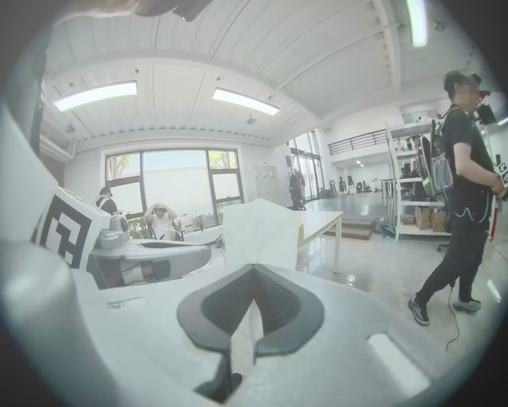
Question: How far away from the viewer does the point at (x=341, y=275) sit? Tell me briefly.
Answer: About 1.10 meters.

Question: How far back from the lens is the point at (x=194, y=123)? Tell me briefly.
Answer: Close to 2.16 meters.

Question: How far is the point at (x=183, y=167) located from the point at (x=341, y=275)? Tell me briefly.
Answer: Just about 3.57 meters.

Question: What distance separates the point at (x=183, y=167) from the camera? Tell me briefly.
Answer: It's about 2.61 meters away.

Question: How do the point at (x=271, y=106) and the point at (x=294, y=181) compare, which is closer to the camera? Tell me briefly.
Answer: The point at (x=271, y=106) is closer.

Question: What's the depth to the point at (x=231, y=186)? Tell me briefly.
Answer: Roughly 3.32 meters.

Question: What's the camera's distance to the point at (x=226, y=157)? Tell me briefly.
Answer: It's about 3.23 meters away.

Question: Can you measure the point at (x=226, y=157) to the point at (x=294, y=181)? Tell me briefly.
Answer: approx 2.17 meters

